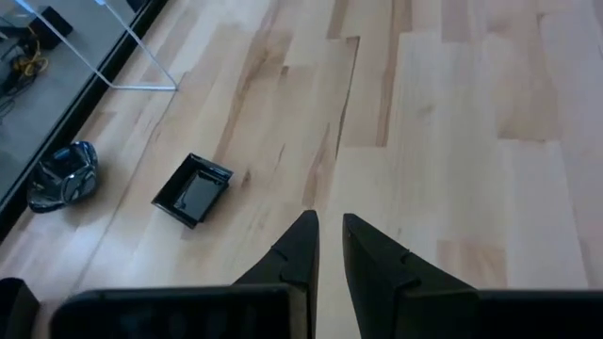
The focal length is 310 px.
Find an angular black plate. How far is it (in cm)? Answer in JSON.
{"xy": [187, 197], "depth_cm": 29.5}
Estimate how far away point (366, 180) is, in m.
0.264
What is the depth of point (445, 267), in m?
0.214
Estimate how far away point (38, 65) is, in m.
2.517
